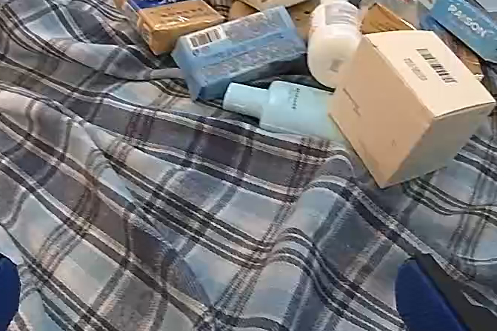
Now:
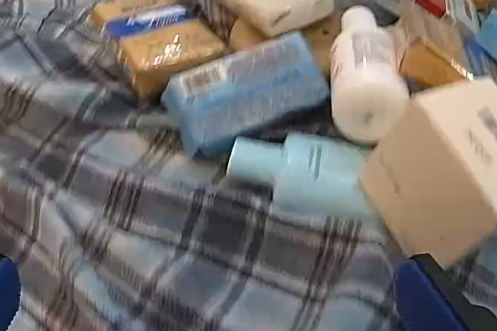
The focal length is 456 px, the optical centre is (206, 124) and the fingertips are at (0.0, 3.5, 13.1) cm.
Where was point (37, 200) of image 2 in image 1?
[68, 125]
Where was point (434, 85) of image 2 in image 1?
[383, 31]
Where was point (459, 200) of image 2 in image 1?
[403, 111]
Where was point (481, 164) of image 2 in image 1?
[417, 79]
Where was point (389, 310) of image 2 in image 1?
[350, 193]
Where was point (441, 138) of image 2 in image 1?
[385, 63]
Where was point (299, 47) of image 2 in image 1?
[283, 16]
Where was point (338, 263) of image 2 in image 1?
[312, 171]
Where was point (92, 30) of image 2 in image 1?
[114, 7]
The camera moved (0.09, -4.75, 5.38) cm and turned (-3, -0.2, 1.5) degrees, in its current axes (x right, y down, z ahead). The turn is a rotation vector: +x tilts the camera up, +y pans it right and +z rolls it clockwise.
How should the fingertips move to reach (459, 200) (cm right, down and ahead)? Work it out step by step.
In image 1: (403, 111)
Lens distortion: too large to triangulate
Estimated depth ≈ 14.4 cm
Right of the camera ≈ 9.1 cm
Down from the camera ≈ 2.7 cm
From the fingertips = (right, down, depth) - fingertips = (9.1, 2.7, 14.4) - (0.0, 3.5, 13.1) = (9.1, -0.8, 1.3) cm
Is that point where the fingertips would close? no
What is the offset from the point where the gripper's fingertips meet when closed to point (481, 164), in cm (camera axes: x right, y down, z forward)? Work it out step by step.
In image 1: (417, 79)
Lens distortion: too large to triangulate
Estimated depth ≈ 14.1 cm
Right of the camera ≈ 9.8 cm
Down from the camera ≈ 1.4 cm
From the fingertips = (right, down, depth) - fingertips = (9.8, 1.4, 14.1) - (0.0, 3.5, 13.1) = (9.8, -2.1, 1.0) cm
Is that point where the fingertips would close? no
